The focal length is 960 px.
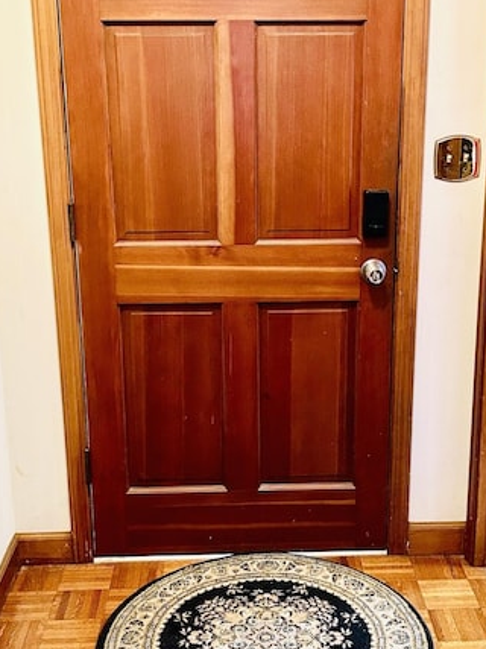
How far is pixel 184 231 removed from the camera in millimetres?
2718

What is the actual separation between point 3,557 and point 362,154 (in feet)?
5.06

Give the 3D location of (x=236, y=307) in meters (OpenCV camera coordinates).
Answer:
(-0.02, -0.05, 2.76)

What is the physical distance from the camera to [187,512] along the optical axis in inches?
116

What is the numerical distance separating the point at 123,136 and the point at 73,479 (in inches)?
40.5

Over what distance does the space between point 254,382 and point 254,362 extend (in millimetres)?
61

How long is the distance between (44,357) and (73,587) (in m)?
0.68

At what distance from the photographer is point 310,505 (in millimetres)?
2943

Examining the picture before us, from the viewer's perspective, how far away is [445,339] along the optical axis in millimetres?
2789

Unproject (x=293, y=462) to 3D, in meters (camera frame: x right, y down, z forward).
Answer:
(0.16, 0.42, 2.92)

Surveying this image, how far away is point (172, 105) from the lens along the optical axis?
8.58 feet

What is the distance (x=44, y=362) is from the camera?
9.23ft

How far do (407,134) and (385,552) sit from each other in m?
1.28

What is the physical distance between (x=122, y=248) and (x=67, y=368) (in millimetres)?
390

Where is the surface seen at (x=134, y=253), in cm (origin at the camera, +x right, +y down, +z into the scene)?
(-30, -20, 272)

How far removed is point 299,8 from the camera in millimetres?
2539

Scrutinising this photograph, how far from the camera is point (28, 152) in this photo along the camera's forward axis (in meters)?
2.66

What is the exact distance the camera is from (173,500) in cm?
293
